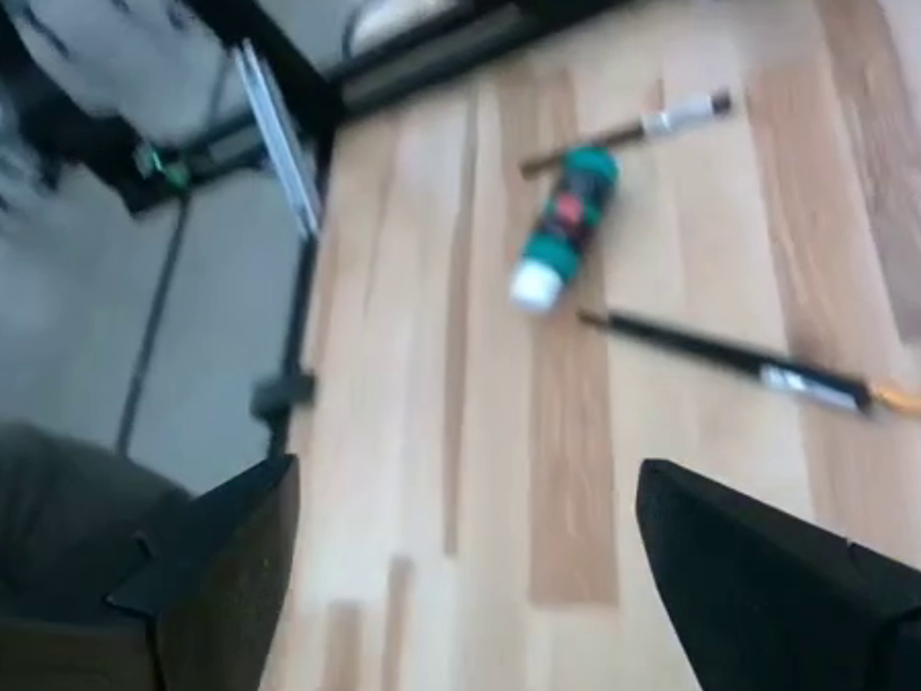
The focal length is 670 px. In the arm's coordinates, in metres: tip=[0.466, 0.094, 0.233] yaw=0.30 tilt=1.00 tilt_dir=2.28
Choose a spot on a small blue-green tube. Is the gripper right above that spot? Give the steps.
Small blue-green tube: at (563, 221)
Where the gripper would land: (732, 650)
Error right in the picture ≈ -0.033 m
Error up in the picture ≈ 0.230 m
Picture right, in the arm's axes = (cos(yaw), sin(yaw)) = (cos(0.30), sin(0.30)) = (0.955, 0.296)
Picture up, in the arm's axes = (-sin(yaw), cos(yaw)) = (-0.296, 0.955)
Move = error right * picture right + error up * picture up = -0.033 * (0.955, 0.296) + 0.230 * (-0.296, 0.955) = (-0.100, 0.210) m
Target = tip + move = (0.466, 0.094) + (-0.100, 0.210) = (0.366, 0.304) m
Length of the move = sqrt((-0.100)^2 + 0.210^2) = 0.233 m
Lined up (within 0.02 m)? 0.233 >= 0.02, so no
